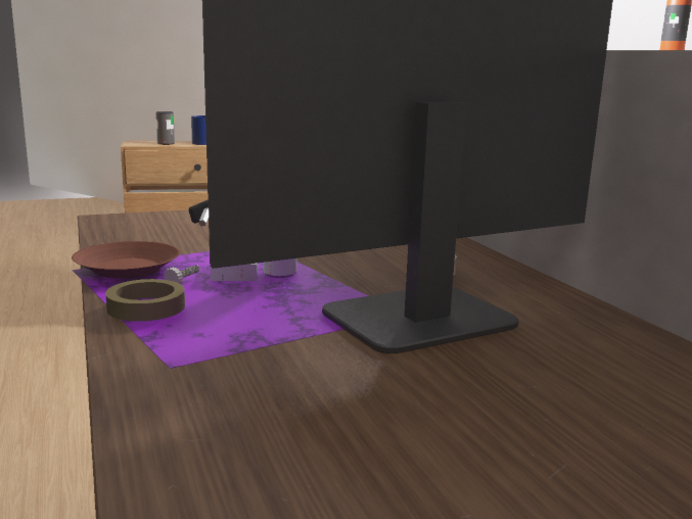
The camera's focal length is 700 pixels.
> Compute the depth of the monitor @ (400, 120) in camera coordinates.
829 millimetres.
> Compute the depth of the bolt @ (180, 275) in camera coordinates.
1013 millimetres.
> Compute the depth of the surface at (134, 227) in camera coordinates.
1372 millimetres.
> Compute the depth of the surface at (549, 96) in camera coordinates.
934 millimetres.
> Compute the depth of the plate @ (126, 257) in camera coordinates.
1146 millimetres.
> Compute the depth of the surface at (667, 192) in camera coordinates.
897 millimetres.
> Is the surface at (147, 219) less than 1900 millimetres away from where the picture was taken?
Yes.
